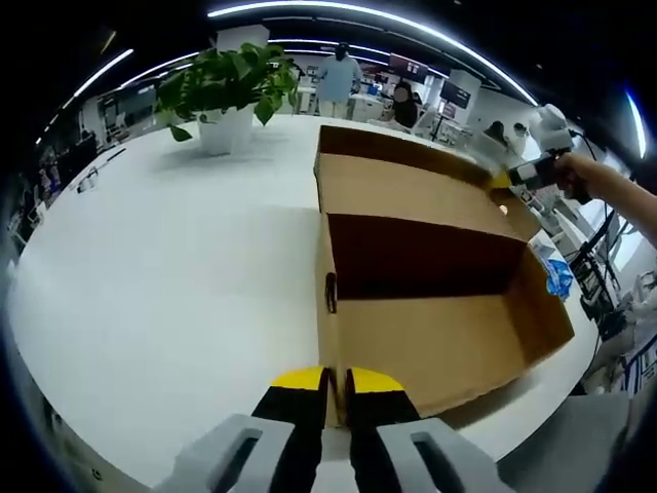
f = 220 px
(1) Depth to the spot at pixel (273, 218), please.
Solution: around 29.7 cm
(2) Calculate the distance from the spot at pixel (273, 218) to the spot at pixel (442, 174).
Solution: around 26.4 cm
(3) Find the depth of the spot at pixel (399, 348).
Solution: around 18.6 cm
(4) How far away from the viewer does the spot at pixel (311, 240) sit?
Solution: around 28.0 cm
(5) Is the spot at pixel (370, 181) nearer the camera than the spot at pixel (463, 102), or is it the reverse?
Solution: the spot at pixel (370, 181)
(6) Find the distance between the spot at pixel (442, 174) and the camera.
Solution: around 28.2 cm
